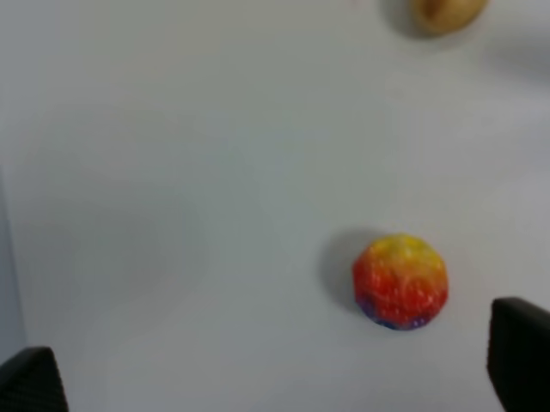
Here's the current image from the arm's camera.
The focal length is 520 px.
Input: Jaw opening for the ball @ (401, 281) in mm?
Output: Roughly 66 mm
